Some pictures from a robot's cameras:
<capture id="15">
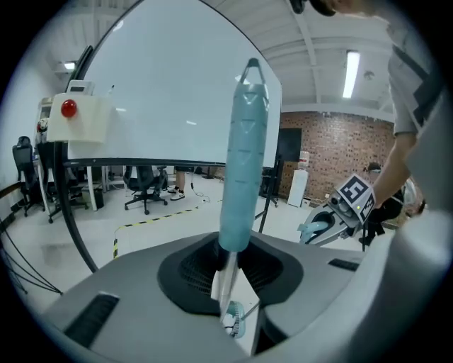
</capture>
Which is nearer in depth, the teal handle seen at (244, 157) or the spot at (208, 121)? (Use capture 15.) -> the teal handle seen at (244, 157)
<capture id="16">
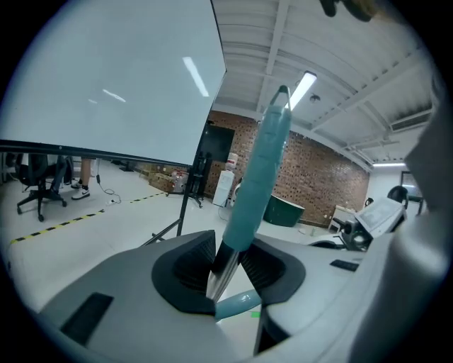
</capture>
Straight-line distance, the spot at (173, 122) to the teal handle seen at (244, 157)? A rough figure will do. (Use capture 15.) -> roughly 325mm
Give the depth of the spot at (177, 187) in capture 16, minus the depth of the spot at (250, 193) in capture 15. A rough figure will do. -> 2391mm
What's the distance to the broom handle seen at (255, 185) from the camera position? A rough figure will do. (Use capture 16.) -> roughly 70mm
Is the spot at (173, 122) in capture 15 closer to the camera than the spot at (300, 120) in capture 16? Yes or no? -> yes
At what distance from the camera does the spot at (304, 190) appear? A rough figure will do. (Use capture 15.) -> roughly 2416mm
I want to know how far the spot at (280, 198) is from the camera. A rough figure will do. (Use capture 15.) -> roughly 2807mm
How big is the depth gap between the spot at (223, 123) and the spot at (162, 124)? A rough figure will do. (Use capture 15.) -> roughly 156mm
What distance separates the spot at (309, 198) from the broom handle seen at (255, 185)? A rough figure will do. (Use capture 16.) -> roughly 3575mm
